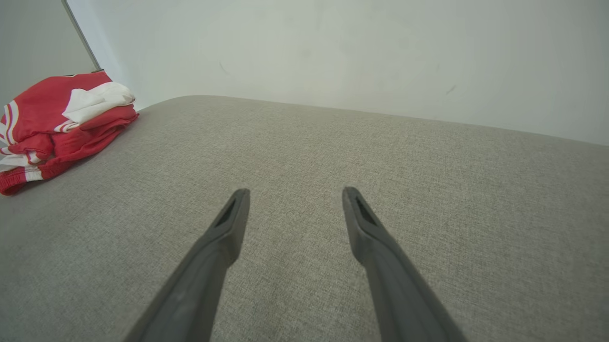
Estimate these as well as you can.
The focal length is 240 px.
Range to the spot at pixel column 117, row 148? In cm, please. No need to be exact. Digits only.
32

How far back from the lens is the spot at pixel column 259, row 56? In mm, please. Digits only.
573

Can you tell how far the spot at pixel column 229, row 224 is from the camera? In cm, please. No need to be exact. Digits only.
8

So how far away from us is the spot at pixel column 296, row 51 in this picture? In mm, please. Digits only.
522

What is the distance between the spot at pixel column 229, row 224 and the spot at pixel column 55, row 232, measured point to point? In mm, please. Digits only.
250

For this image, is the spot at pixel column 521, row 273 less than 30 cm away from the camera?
yes

